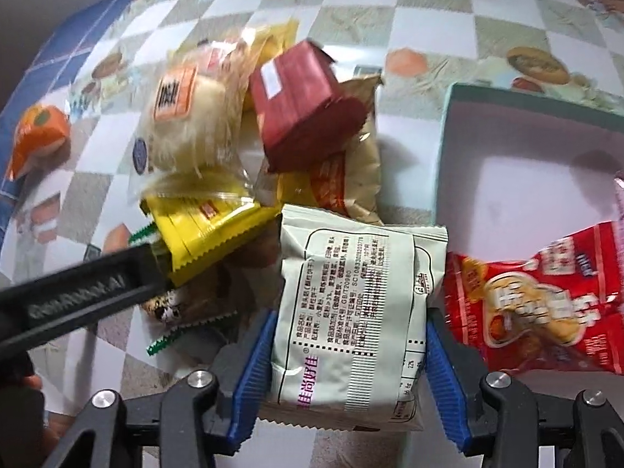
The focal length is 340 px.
estimated width of the green-white packet @ x=345, y=356 (centimetres)	5
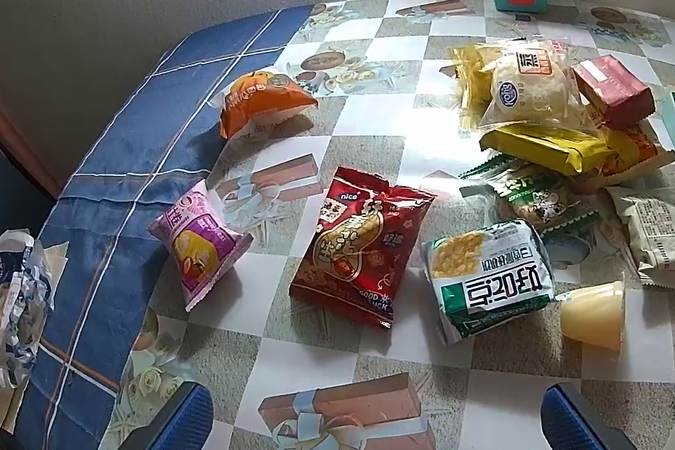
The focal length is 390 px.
estimated width of the red packet @ x=353, y=263 (centimetres)	6
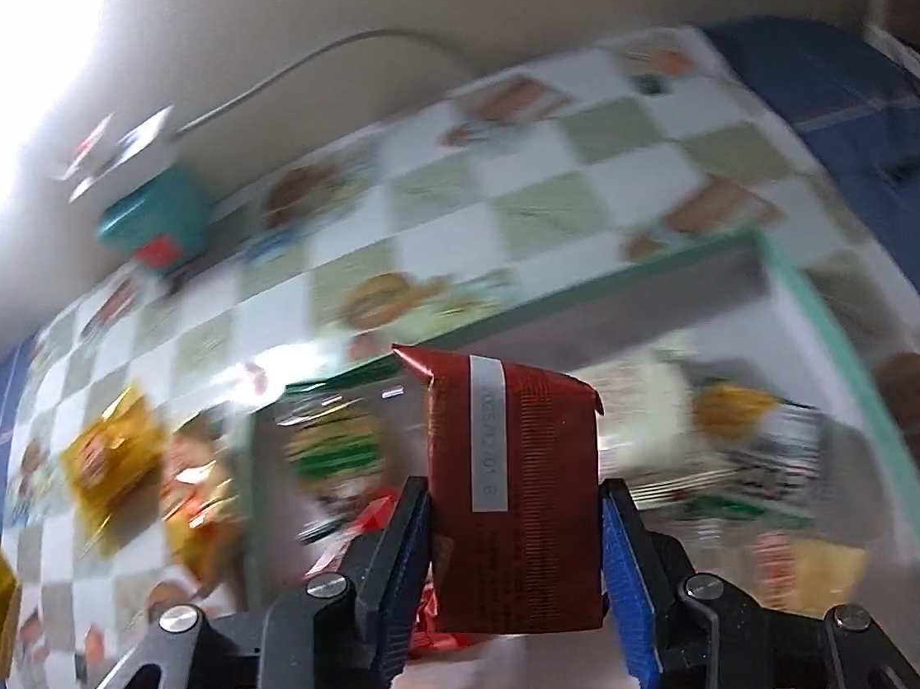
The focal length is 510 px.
estimated width of the red snack packet @ x=511, y=433 (centimetres)	4
